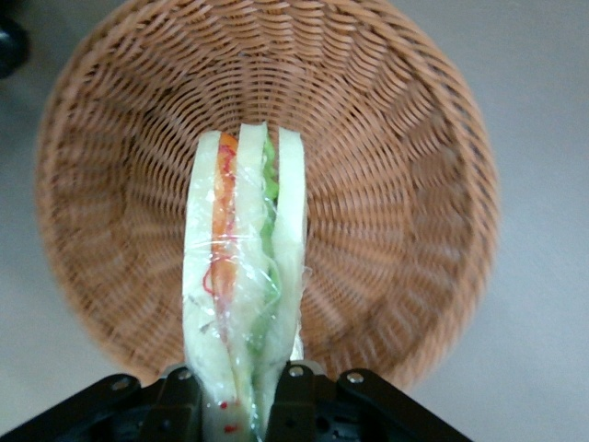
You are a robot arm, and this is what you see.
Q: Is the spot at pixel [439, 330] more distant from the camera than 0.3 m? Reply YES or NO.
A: NO
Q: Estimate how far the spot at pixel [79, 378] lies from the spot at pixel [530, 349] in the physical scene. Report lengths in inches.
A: That's roughly 15.6 in.
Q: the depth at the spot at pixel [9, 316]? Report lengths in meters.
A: It's roughly 0.333 m from the lens.
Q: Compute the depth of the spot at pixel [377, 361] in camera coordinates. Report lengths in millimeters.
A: Roughly 246 mm.
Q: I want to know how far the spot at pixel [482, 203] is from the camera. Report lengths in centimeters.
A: Depth: 20.1 cm.
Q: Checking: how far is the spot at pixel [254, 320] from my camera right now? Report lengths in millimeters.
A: Roughly 118 mm from the viewpoint.
